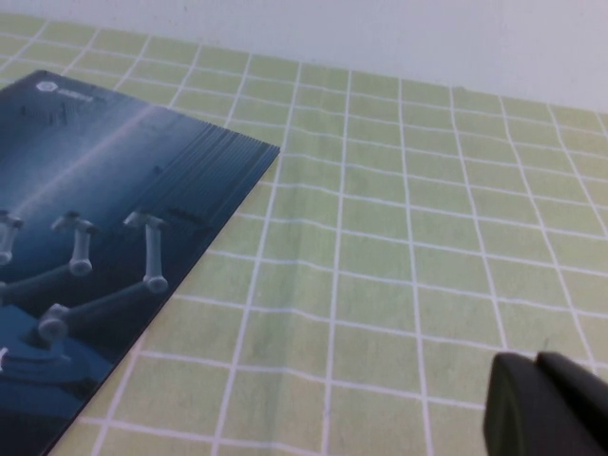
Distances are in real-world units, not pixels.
What is the distance between point (334,13) and point (367,325), measured point to point? Roughly is fine.
Answer: roughly 33 cm
Point (329,144) and point (478,79): which of them is farther from the lens?
Answer: point (478,79)
Point (135,189) is further than point (55,438) by how much? Roughly is fine.
Answer: roughly 13 cm
